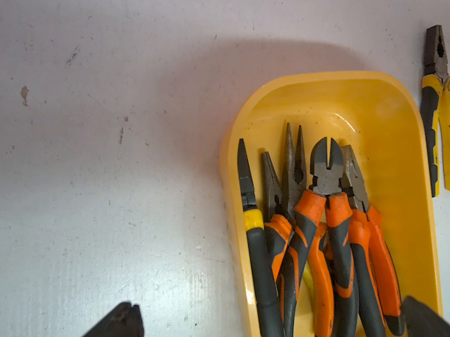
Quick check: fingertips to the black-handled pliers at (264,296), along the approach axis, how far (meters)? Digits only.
0.065
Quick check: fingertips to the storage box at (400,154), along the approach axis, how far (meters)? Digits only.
0.159
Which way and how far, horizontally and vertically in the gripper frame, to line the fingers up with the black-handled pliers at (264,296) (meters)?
left 0.002 and down 0.071
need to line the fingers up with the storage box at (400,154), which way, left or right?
right
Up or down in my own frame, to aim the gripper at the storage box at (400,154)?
down
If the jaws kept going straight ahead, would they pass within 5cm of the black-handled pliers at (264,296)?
No.
